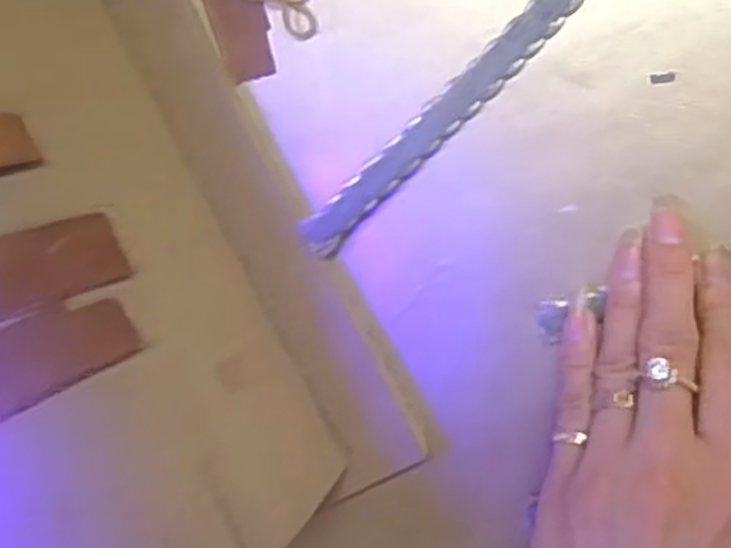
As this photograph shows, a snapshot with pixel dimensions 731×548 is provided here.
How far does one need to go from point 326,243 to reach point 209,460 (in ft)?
0.259

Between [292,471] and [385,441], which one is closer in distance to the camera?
[292,471]

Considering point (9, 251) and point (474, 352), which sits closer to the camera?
point (9, 251)

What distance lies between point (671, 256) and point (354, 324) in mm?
109

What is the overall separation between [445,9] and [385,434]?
0.473 feet

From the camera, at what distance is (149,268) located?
0.874ft

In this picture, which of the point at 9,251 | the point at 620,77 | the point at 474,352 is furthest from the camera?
the point at 474,352

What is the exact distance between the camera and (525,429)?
1.007 feet

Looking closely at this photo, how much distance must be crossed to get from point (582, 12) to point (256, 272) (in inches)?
5.47

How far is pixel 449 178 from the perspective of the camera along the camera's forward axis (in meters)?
0.292

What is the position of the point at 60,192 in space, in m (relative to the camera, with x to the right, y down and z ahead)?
(-0.082, -0.023, 0.253)

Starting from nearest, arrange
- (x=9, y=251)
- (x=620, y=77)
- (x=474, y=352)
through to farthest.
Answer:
(x=9, y=251) → (x=620, y=77) → (x=474, y=352)

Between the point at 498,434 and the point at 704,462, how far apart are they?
0.083 m

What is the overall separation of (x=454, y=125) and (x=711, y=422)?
123mm

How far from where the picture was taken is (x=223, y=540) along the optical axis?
0.849 feet

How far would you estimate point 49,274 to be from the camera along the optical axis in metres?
0.243

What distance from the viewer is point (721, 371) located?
0.831ft

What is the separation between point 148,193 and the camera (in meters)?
0.277

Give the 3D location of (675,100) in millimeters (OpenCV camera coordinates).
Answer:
(102, -57, 274)

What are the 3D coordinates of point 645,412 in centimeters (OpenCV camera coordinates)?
(8.3, 4.0, 25.5)

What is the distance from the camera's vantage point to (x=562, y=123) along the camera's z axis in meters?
0.283

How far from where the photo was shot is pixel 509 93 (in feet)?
0.932
